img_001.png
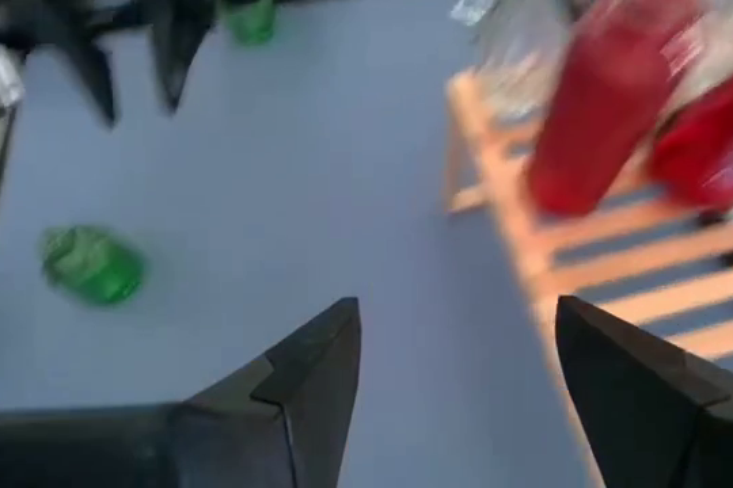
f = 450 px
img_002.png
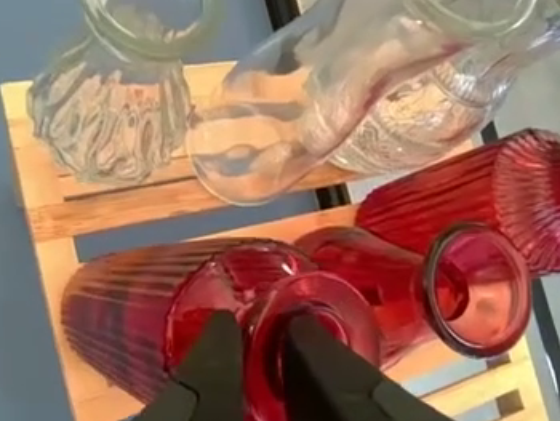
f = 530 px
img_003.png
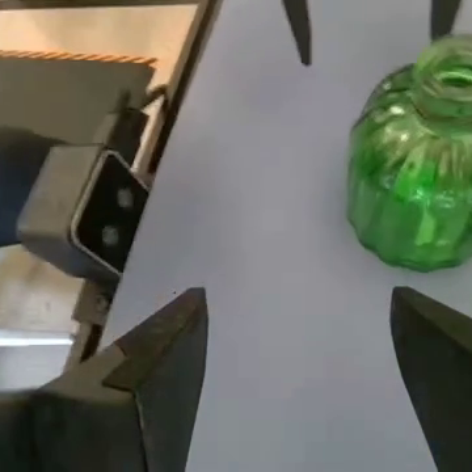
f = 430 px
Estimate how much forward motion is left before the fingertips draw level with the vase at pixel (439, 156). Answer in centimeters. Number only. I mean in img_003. 4.0
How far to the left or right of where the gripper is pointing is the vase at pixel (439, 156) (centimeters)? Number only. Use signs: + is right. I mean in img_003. +4.7
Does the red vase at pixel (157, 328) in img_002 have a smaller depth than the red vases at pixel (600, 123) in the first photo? yes
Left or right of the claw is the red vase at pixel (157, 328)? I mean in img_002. left
